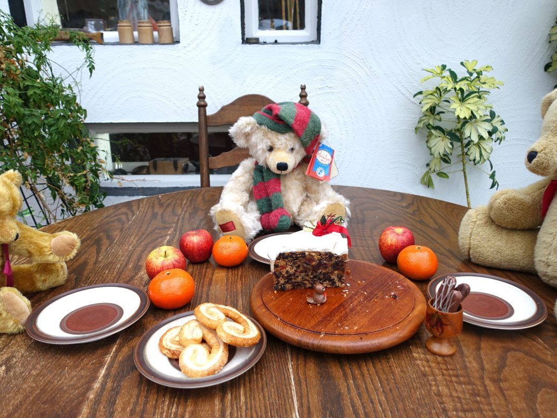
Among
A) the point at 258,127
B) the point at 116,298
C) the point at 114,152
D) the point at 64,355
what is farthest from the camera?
the point at 114,152

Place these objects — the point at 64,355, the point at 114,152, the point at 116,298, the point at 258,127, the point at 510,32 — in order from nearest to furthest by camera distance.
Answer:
the point at 64,355 < the point at 116,298 < the point at 258,127 < the point at 510,32 < the point at 114,152

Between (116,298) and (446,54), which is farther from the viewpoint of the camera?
(446,54)

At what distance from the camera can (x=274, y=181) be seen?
1223mm

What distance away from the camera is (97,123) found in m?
2.15

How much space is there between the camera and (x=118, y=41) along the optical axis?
2100 mm

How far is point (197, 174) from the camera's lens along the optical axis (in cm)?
243

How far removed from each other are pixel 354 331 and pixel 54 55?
2.04m

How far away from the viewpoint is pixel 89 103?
2086 mm

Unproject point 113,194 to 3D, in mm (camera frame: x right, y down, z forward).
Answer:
(-981, -85, 2366)

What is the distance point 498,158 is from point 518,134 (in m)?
0.16

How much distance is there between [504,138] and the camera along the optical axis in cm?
206

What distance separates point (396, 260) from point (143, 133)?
1.82 meters

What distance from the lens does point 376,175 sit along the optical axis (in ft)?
7.25

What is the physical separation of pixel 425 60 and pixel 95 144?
1.86 meters

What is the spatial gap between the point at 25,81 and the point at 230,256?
4.05 feet

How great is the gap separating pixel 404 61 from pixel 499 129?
0.59 metres

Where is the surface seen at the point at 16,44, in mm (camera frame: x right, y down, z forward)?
(-974, -614, 1487)

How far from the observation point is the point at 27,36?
60.1 inches

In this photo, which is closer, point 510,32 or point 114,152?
point 510,32

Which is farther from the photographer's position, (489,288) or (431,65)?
(431,65)

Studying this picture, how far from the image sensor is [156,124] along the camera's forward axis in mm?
2207

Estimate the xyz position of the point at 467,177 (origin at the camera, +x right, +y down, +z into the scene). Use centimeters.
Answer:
(106, -18, 219)
